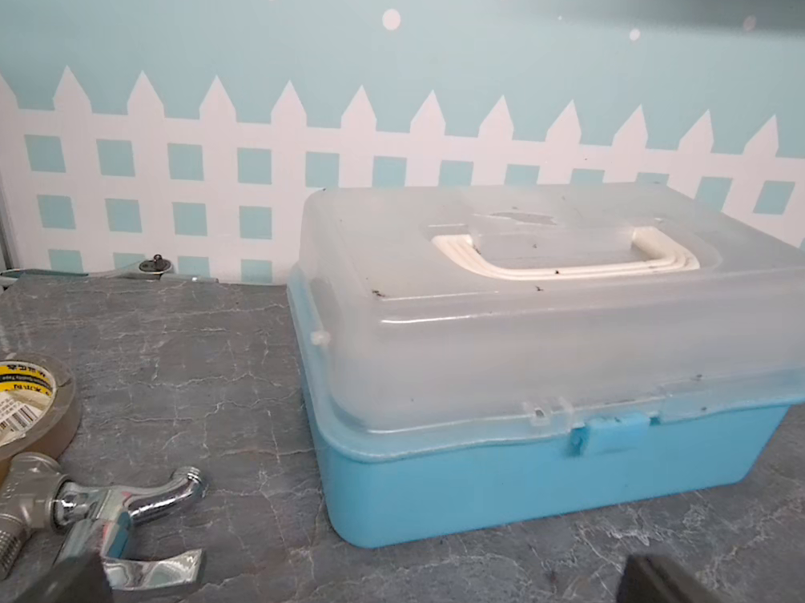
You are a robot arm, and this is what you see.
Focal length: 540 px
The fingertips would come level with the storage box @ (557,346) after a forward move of 132mm.
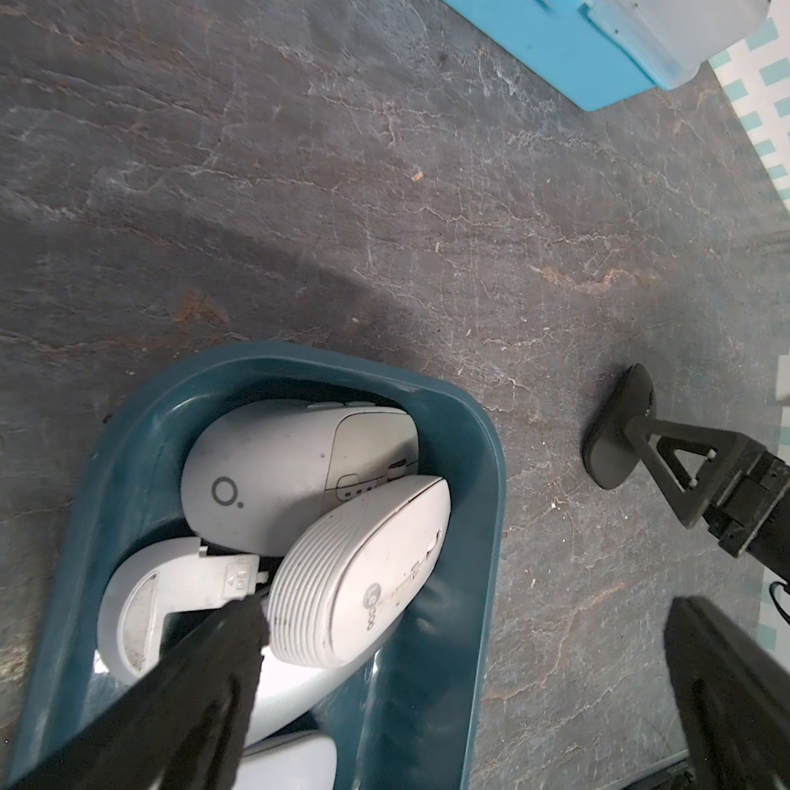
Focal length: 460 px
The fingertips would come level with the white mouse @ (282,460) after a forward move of 86mm.
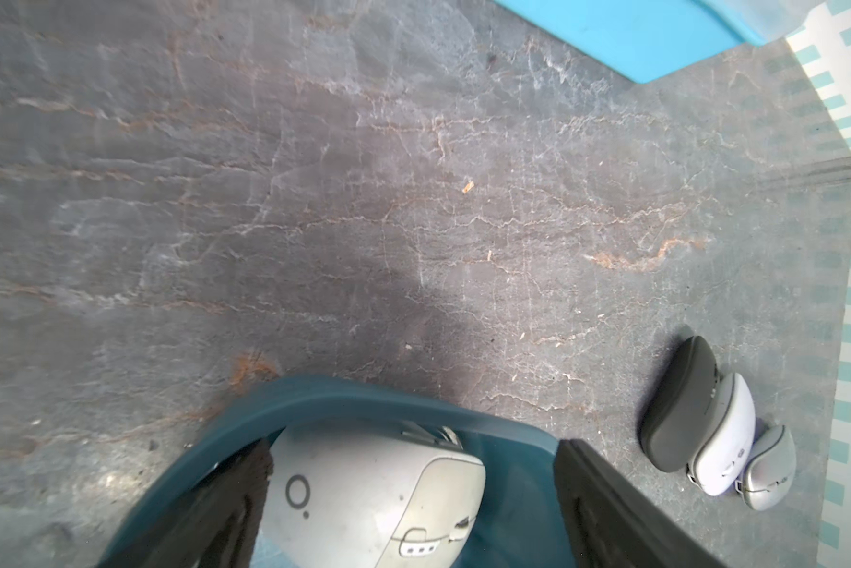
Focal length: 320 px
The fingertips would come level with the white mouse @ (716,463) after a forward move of 119mm.
